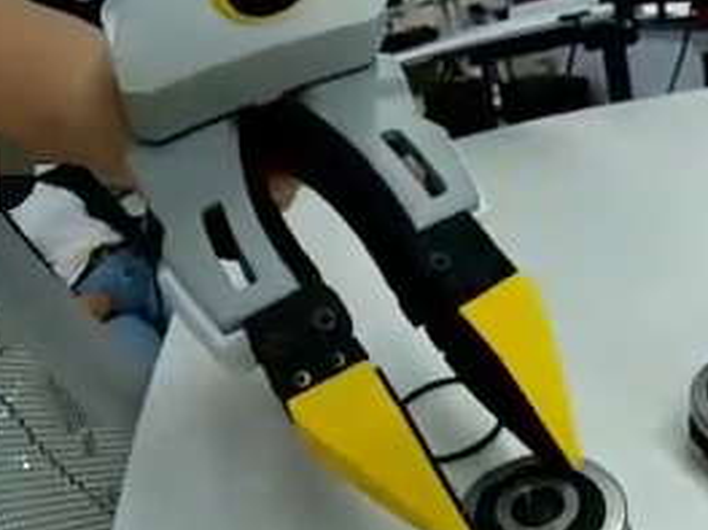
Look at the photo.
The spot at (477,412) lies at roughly 19cm from the camera.
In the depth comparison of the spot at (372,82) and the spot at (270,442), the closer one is the spot at (372,82).
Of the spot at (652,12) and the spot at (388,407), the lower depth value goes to the spot at (388,407).
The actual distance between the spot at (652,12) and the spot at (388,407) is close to 274cm.
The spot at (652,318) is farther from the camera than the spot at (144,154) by 5cm.
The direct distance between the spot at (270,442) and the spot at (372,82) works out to 13cm.
